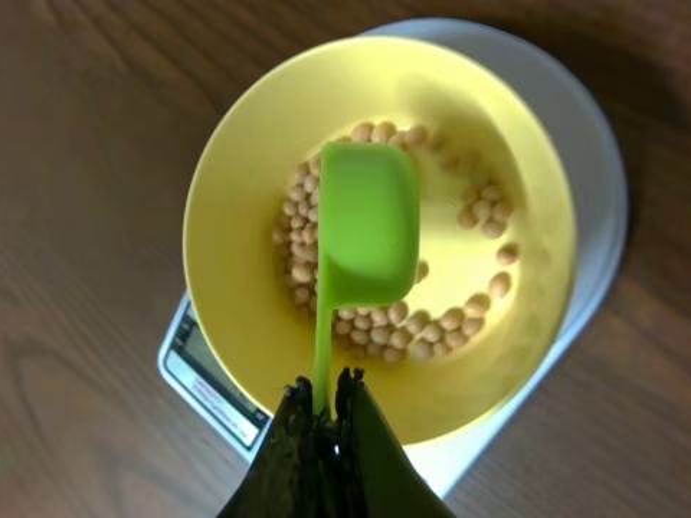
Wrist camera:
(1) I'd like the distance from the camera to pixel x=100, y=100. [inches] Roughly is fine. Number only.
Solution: 11
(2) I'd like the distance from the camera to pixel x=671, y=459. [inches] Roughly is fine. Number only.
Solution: 7
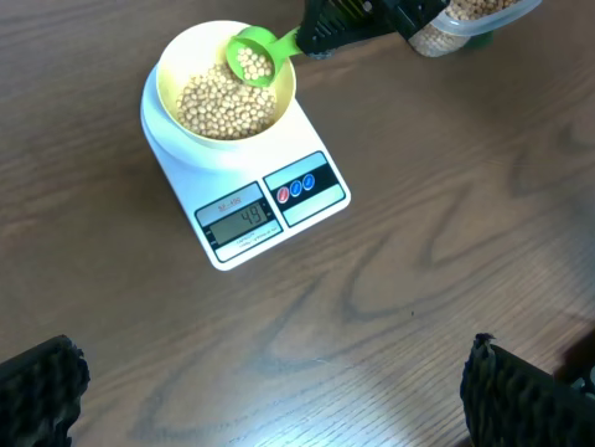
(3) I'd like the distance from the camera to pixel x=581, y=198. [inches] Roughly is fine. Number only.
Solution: 18
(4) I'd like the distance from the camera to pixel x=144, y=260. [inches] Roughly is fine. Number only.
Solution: 15
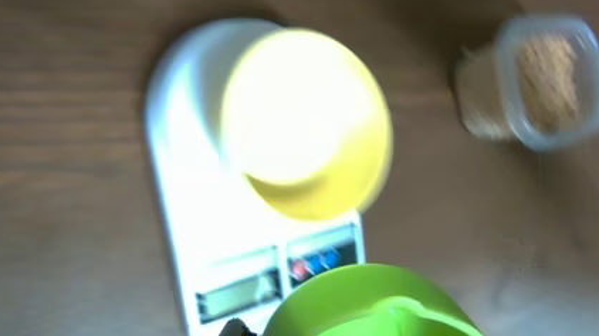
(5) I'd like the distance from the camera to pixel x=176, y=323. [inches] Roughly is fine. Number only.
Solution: 12
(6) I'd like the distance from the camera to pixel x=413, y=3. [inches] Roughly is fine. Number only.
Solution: 18
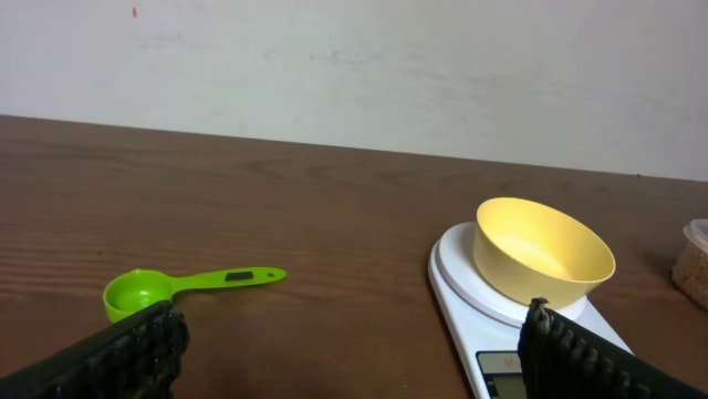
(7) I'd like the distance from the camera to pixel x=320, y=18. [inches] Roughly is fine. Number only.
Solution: 20
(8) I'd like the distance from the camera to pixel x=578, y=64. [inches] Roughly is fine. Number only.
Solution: 24
